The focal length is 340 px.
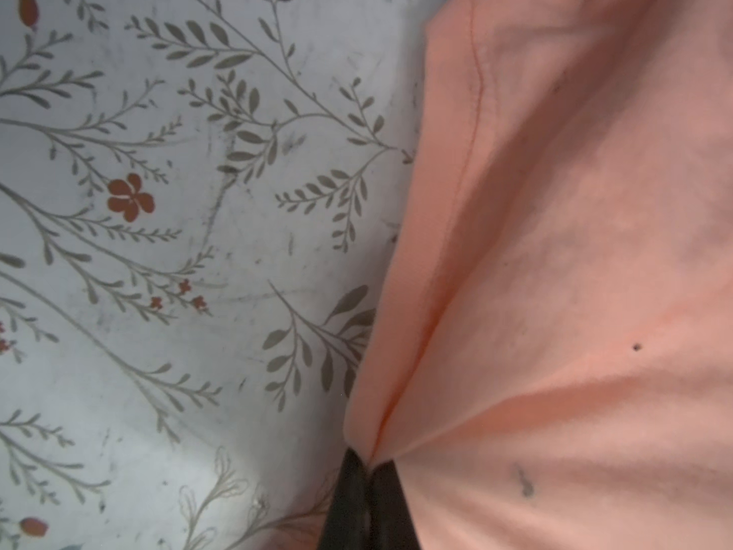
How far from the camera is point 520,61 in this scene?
109 millimetres

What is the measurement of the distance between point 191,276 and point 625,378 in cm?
13.2

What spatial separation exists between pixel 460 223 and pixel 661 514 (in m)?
0.096

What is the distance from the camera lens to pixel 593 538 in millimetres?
96

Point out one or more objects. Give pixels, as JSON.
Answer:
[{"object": "peach t-shirt", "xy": [640, 284]}]

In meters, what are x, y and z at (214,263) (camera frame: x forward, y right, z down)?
(0.111, -0.050, -0.004)

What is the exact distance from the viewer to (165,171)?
11.0cm

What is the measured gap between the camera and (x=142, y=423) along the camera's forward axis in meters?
0.110

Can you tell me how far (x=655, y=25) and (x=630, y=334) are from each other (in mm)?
83

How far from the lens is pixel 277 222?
0.368 ft

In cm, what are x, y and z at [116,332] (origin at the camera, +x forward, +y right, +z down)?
(11.0, -8.1, 1.7)

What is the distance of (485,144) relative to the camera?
0.367ft

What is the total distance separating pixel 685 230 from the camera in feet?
0.292

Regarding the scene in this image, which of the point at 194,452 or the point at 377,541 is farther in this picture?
the point at 194,452

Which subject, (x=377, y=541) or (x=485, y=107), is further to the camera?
(x=485, y=107)

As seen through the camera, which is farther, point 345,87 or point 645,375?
point 345,87

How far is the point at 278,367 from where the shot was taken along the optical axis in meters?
0.112

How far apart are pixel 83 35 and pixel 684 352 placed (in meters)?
0.201
